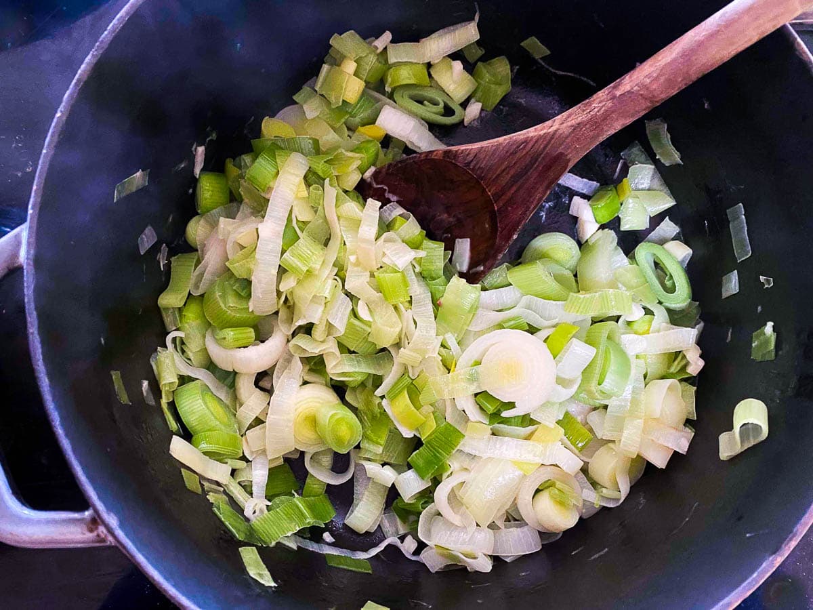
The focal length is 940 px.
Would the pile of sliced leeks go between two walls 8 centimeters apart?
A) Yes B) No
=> B
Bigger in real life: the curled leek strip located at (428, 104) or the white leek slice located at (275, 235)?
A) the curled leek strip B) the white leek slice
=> B
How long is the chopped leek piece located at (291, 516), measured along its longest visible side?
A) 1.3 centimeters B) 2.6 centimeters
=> B
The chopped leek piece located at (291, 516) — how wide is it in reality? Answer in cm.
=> 1.2 centimeters.
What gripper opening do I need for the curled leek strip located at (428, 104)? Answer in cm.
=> 1.2 centimeters.
